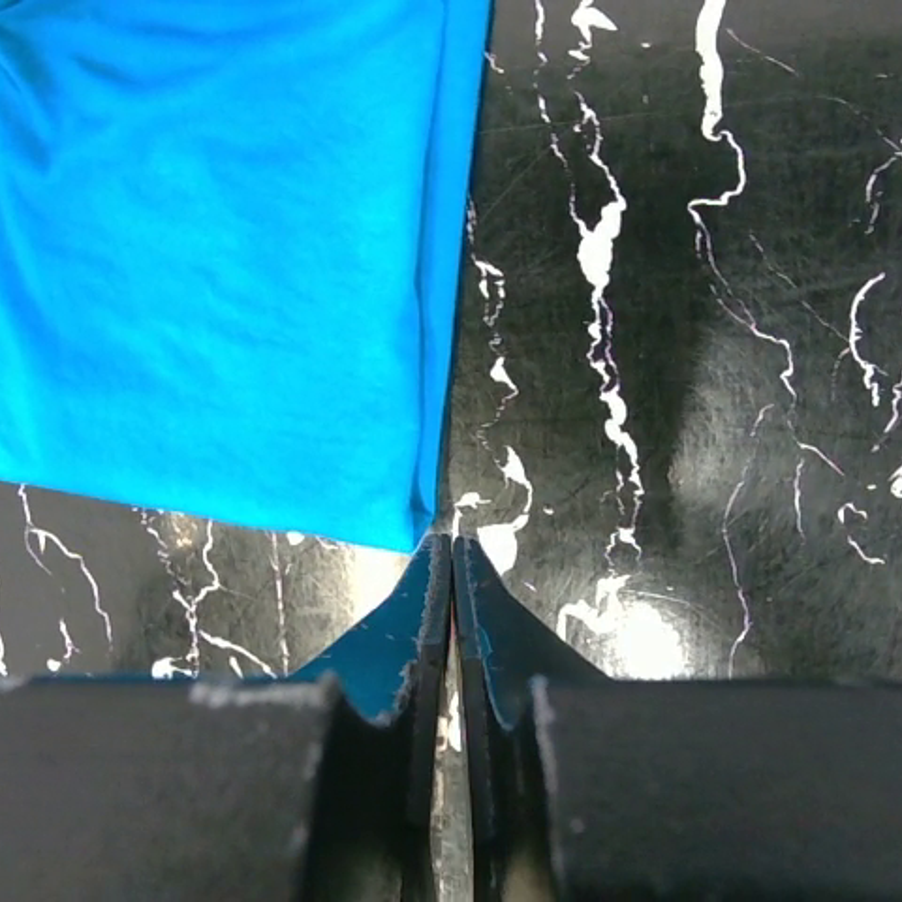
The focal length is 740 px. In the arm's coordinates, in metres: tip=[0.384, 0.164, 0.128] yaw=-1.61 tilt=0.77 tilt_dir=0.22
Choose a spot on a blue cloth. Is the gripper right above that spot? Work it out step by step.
Blue cloth: at (218, 186)
Where the gripper would land: (532, 473)
Gap right in the picture ≈ -0.106 m
Gap up in the picture ≈ 0.099 m
Picture right, in the arm's axes = (cos(yaw), sin(yaw)) = (cos(-1.61), sin(-1.61)) = (-0.039, -0.999)
Picture up, in the arm's axes = (-sin(yaw), cos(yaw)) = (0.999, -0.039)
Move = gap right * picture right + gap up * picture up = -0.106 * (-0.039, -0.999) + 0.099 * (0.999, -0.039) = (0.103, 0.102) m
Target = tip + move = (0.384, 0.164) + (0.103, 0.102) = (0.487, 0.266) m
Length of the move = sqrt(0.103^2 + 0.102^2) = 0.145 m
Lined up (within 0.02 m)? 0.145 >= 0.02, so no
